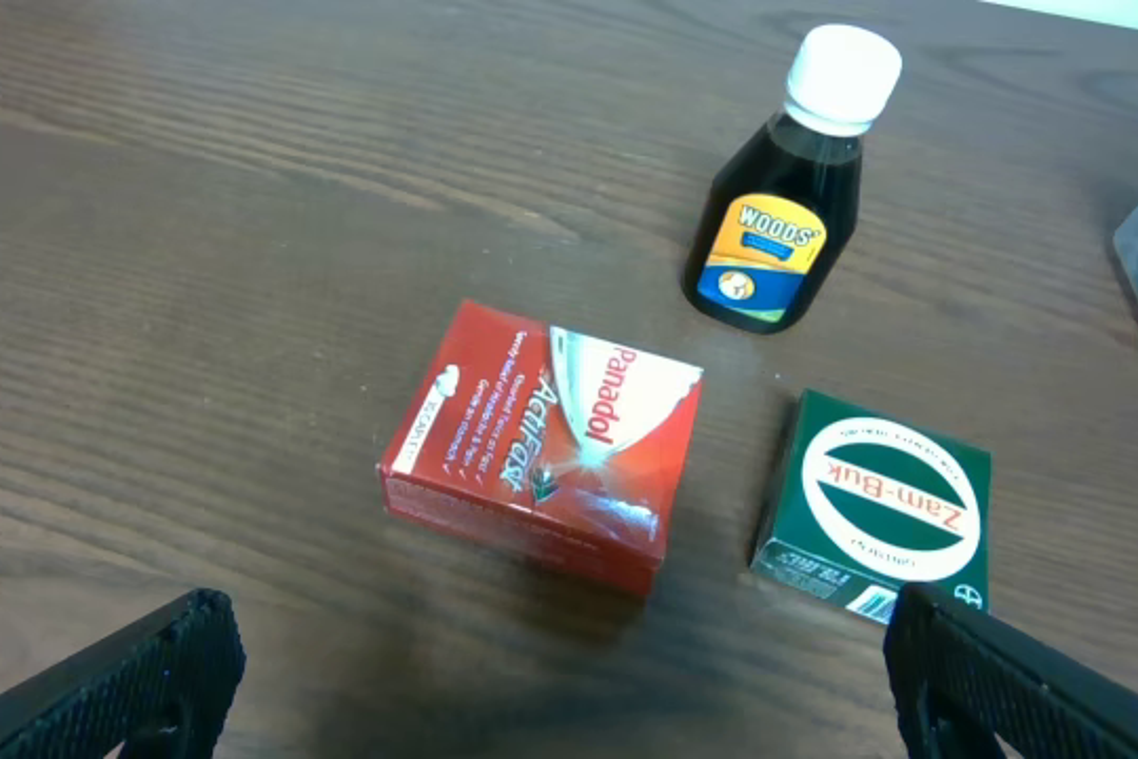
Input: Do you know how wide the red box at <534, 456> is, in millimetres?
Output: 84 millimetres
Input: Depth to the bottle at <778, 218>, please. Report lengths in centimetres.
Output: 23.7 centimetres
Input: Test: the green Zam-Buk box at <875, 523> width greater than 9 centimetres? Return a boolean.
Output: false
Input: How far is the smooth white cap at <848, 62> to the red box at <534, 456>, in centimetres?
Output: 15.1 centimetres
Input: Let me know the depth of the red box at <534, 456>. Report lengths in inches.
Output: 8.0 inches
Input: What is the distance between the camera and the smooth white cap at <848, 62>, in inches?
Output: 8.0 inches
